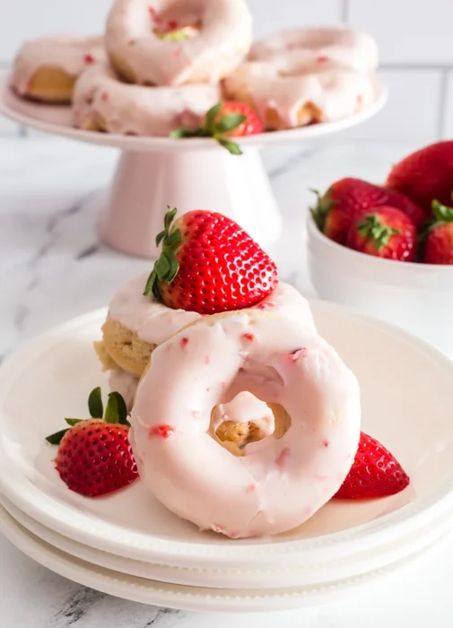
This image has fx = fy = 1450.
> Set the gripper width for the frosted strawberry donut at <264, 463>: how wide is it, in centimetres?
7.8
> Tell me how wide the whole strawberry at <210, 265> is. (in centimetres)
3.8
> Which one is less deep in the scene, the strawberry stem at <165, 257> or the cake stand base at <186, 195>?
strawberry stem
